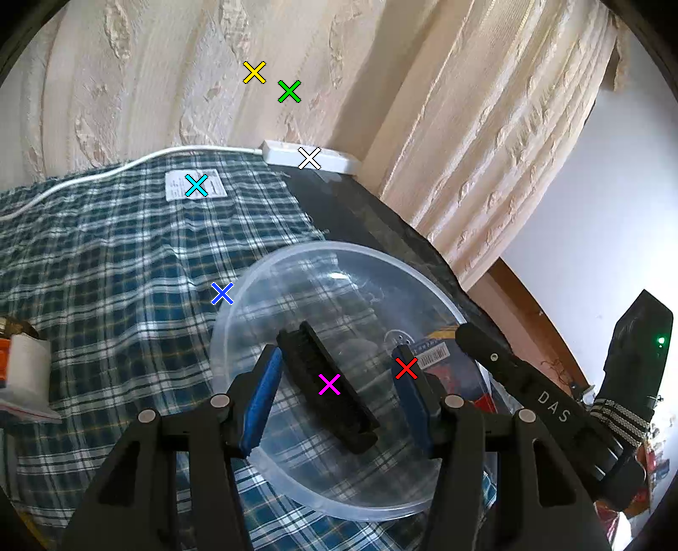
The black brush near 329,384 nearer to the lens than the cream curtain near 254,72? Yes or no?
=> Yes.
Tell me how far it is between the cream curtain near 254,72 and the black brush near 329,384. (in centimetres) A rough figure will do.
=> 39 centimeters.
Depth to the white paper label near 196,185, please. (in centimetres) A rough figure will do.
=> 28 centimeters.
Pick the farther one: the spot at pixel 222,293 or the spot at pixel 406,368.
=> The spot at pixel 222,293.
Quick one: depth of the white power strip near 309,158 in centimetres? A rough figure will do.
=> 41 centimeters.
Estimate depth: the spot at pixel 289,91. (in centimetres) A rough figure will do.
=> 32 centimeters.
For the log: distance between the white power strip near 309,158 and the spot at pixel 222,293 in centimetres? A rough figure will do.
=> 31 centimeters.
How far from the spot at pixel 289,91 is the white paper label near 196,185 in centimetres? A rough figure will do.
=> 21 centimeters.
